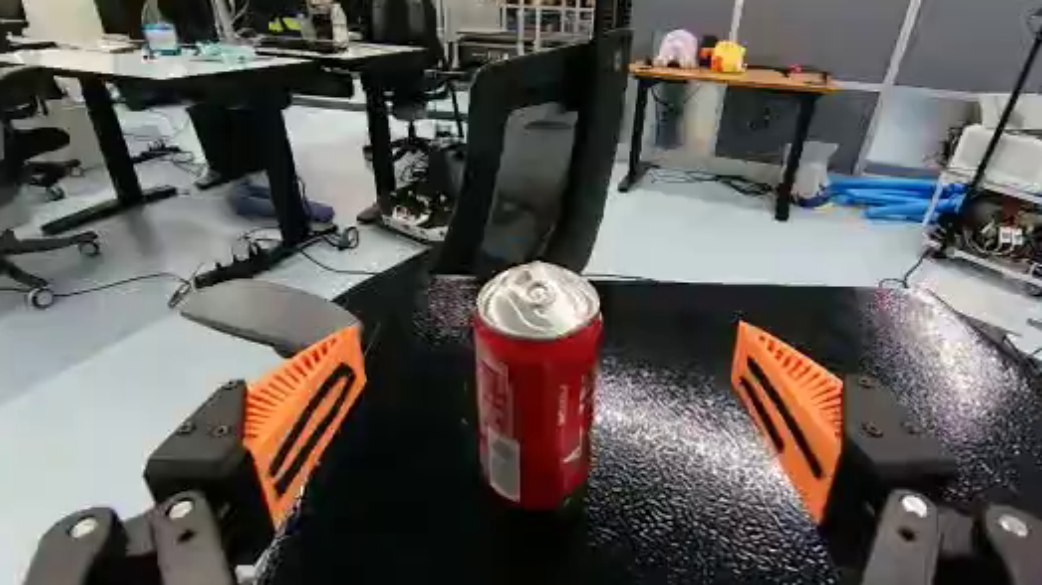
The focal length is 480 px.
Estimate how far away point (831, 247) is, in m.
2.35
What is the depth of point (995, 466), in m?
0.26
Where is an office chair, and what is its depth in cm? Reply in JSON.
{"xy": [534, 168], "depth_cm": 52.3}
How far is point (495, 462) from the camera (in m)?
0.22
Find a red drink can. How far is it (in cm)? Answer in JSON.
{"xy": [538, 389], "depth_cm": 19.2}
